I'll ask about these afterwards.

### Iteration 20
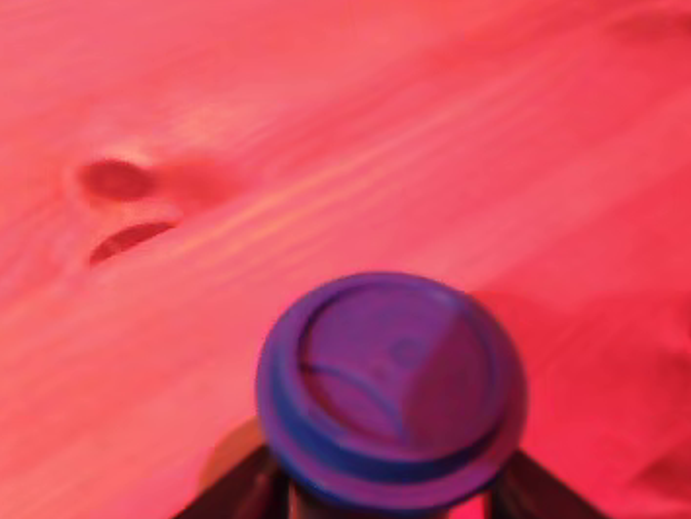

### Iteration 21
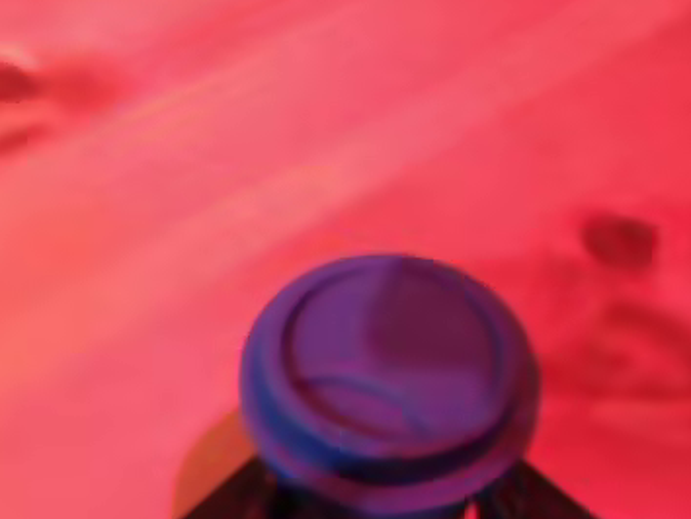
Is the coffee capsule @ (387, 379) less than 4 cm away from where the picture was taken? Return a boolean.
False
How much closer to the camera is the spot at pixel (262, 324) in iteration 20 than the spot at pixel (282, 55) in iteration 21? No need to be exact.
3 cm.
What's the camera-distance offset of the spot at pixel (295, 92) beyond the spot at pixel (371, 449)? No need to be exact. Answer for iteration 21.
9 cm.
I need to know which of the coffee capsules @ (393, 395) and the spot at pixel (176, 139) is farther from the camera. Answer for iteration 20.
The spot at pixel (176, 139).
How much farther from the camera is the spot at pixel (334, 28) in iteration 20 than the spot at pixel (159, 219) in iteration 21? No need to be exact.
6 cm.
